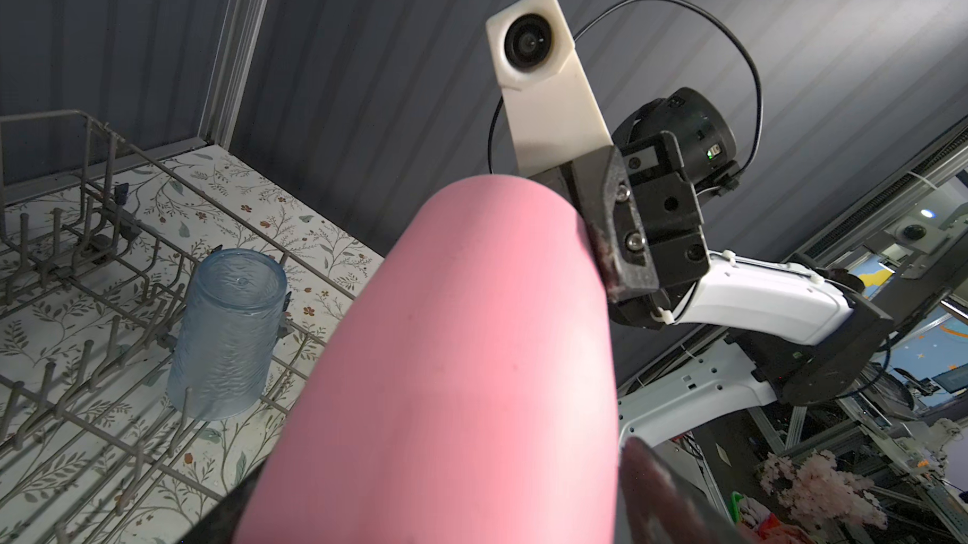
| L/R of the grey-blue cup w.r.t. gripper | left |
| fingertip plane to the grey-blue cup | 6.6 inches |
